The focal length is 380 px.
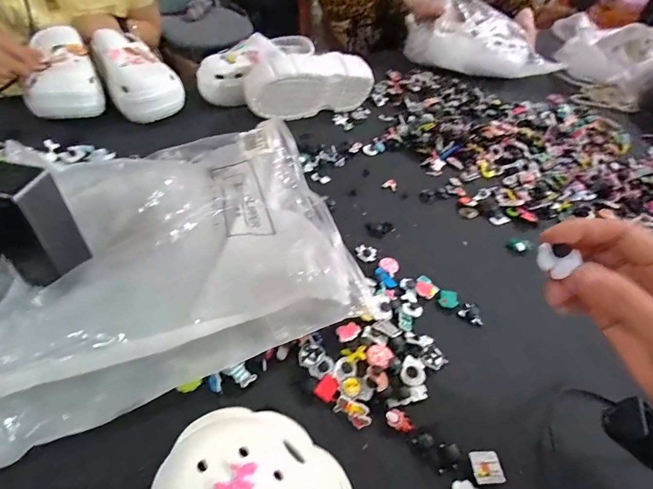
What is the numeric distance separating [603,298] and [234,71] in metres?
0.66

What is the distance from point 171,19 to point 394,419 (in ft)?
6.75

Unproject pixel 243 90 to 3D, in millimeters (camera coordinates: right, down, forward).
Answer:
(-148, -273, 678)

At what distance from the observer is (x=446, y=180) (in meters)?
0.61

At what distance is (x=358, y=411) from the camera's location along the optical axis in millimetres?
340

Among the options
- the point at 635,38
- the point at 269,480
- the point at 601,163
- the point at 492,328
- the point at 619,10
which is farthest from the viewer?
the point at 619,10

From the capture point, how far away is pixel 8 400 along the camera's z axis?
0.31 m

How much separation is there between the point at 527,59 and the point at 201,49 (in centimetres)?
159.9

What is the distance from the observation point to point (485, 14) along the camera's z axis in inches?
34.80

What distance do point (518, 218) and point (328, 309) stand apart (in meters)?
0.34

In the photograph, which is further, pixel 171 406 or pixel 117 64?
pixel 117 64

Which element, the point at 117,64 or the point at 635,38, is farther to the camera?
the point at 635,38

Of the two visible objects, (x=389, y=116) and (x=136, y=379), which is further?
(x=389, y=116)

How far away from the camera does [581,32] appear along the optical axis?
115.6 centimetres

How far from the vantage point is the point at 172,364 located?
1.155ft

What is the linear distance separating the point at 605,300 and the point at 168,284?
350mm

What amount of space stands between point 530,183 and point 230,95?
53.1 cm

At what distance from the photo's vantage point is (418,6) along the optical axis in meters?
0.90

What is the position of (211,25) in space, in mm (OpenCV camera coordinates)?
(-570, -1088, 1893)

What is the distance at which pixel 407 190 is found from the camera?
1.942 feet

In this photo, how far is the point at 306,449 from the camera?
279 millimetres

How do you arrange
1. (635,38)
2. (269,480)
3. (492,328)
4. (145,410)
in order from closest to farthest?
1. (269,480)
2. (145,410)
3. (492,328)
4. (635,38)

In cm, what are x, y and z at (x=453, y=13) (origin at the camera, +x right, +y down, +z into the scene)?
(27.9, -50.7, 83.8)
